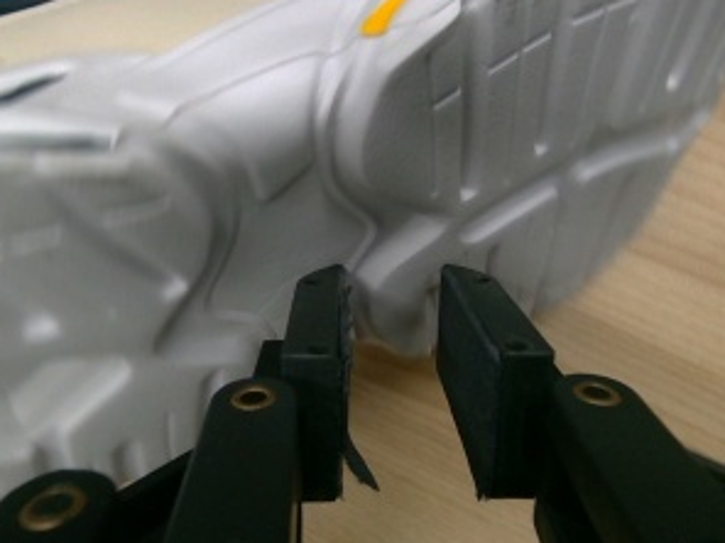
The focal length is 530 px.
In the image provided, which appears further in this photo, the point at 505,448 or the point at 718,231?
the point at 718,231

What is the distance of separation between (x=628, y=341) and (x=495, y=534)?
0.222ft

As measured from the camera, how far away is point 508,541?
148 millimetres

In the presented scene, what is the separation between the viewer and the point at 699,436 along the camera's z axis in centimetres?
15.4

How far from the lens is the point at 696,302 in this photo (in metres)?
0.161

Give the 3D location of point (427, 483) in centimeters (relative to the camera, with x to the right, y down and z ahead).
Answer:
(1.8, 6.0, 15.1)

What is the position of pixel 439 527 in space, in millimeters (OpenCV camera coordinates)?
(21, 72, 149)

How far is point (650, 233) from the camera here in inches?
6.48

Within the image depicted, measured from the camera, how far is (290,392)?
0.068 metres

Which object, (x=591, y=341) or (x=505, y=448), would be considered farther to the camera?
(x=591, y=341)

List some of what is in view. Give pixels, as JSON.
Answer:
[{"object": "white sneaker", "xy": [231, 162]}]

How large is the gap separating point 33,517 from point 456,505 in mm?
122

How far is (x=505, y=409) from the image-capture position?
0.073 m

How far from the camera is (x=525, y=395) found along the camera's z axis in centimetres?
7.3

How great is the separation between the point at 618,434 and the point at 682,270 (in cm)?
12.3

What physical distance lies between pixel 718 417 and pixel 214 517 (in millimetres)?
158

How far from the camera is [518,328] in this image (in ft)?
0.259
